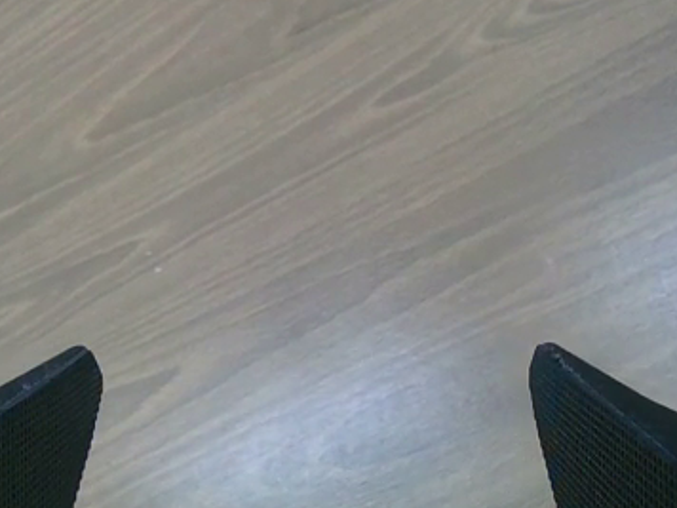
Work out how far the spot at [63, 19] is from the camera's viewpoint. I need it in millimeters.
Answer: It's 442 mm away.
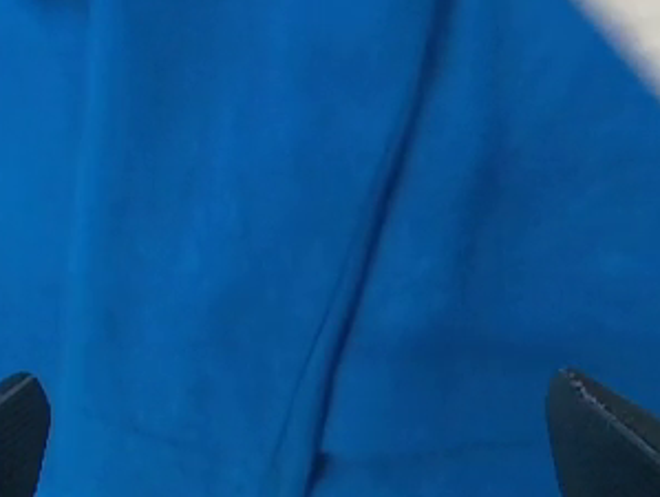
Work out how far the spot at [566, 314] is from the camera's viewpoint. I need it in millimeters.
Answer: It's 228 mm away.
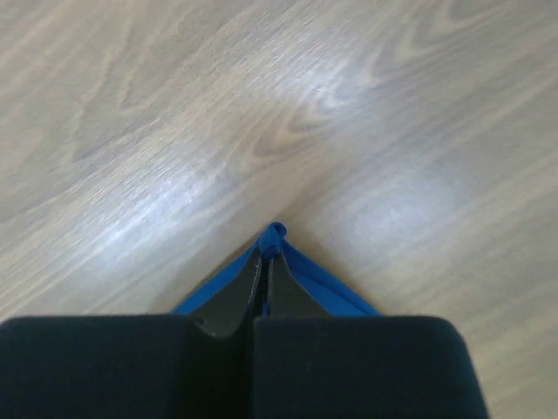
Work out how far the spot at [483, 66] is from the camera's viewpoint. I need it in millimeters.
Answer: It's 171 mm away.
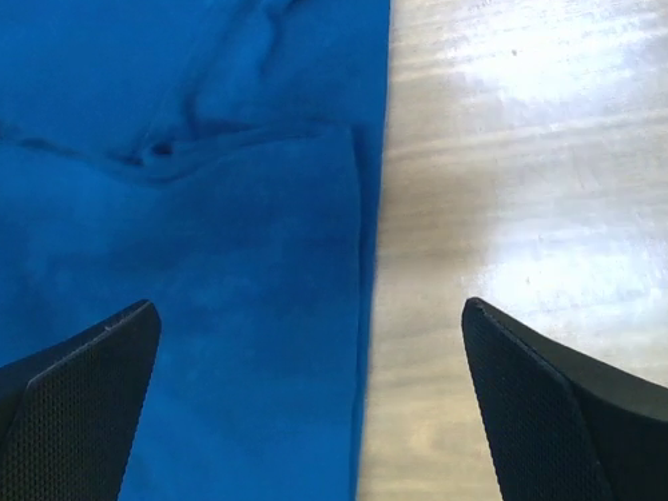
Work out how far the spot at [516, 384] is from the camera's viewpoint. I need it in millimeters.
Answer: It's 107 mm away.
